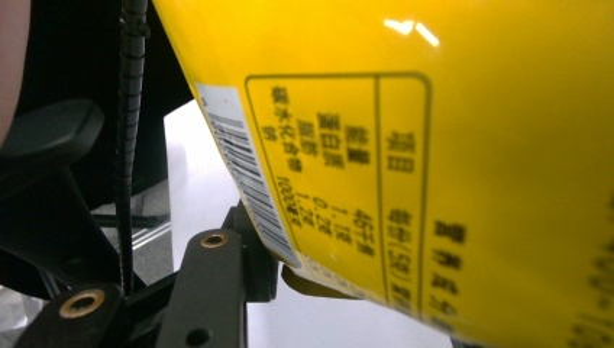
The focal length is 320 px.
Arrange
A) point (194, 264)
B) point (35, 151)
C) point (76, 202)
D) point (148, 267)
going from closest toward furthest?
point (194, 264) → point (35, 151) → point (76, 202) → point (148, 267)

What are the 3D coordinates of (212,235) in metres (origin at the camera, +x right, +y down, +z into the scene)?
(-0.025, 0.017, 0.084)

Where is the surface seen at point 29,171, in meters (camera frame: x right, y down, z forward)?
(-0.185, -0.001, 0.209)

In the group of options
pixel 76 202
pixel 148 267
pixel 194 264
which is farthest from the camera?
pixel 148 267

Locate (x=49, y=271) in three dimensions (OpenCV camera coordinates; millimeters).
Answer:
(-224, 86, 272)

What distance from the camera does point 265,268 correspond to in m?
0.088

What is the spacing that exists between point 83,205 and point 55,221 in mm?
22

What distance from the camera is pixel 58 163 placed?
0.215 m

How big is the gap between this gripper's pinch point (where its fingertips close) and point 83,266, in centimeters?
28.2

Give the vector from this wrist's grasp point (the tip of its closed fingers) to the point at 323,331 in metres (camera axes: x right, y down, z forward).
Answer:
(0.000, 0.073, 0.046)

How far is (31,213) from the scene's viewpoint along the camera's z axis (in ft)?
0.778

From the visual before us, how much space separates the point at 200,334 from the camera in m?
0.058

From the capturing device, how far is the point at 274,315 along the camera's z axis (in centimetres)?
17.4

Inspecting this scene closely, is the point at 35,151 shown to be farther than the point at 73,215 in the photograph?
No

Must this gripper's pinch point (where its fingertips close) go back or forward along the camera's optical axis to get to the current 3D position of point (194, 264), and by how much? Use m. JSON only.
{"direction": "back", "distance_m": 0.039}

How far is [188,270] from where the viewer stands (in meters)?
0.072

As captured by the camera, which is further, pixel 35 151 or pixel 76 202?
pixel 76 202

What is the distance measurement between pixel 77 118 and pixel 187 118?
0.442ft

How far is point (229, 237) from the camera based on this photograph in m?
0.084

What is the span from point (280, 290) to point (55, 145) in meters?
0.179

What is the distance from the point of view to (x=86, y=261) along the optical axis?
0.931 ft

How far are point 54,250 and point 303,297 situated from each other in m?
0.227

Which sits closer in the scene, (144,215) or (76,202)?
(76,202)

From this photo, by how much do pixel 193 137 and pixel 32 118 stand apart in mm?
129

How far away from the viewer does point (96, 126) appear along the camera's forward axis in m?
0.243
